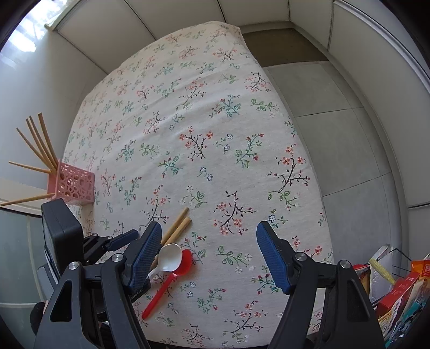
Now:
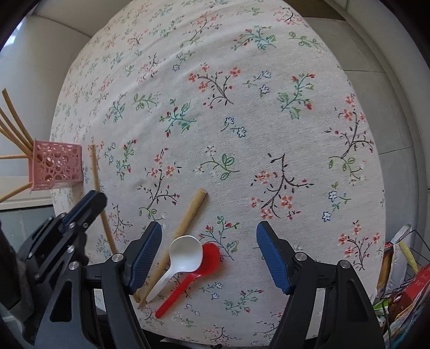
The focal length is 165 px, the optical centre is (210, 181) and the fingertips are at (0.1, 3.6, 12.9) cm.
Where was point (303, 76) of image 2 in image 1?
[255, 136]
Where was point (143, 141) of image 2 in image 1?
[146, 179]
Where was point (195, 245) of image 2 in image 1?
[177, 251]
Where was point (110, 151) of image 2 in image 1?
[120, 182]
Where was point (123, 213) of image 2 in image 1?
[126, 229]
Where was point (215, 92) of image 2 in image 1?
[195, 149]
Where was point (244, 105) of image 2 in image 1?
[213, 159]
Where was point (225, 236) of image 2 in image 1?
[197, 245]
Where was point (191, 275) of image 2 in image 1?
[172, 275]
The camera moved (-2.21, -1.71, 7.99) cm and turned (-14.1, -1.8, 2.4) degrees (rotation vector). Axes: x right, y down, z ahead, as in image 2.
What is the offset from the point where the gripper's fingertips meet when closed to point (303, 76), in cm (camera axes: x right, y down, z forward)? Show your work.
Same point in image 1: (255, 136)
Lens distortion: too large to triangulate
Estimated depth ≈ 11.2 cm
Right of the camera ≈ 8.7 cm
Down from the camera ≈ -9.7 cm
From the fingertips = (right, down, depth) - fingertips = (8.7, -9.7, 11.2) - (0.1, 3.6, 12.9) = (8.6, -13.3, -1.7) cm
Between the fingers? no
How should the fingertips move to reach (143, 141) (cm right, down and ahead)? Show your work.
Same point in image 1: (146, 179)
Lens distortion: small
Without the rotation = (146, 179) rotated by (14.1, 1.8, -2.4) degrees = (149, 140)
Disparity in x = 149 - 143 = 6 px, too small to triangulate
Estimated depth ≈ 17.5 cm
Right of the camera ≈ -7.7 cm
Down from the camera ≈ -4.6 cm
From the fingertips = (right, down, depth) - fingertips = (-7.7, -4.6, 17.5) - (0.1, 3.6, 12.9) = (-7.8, -8.2, 4.6) cm
Between the fingers? no
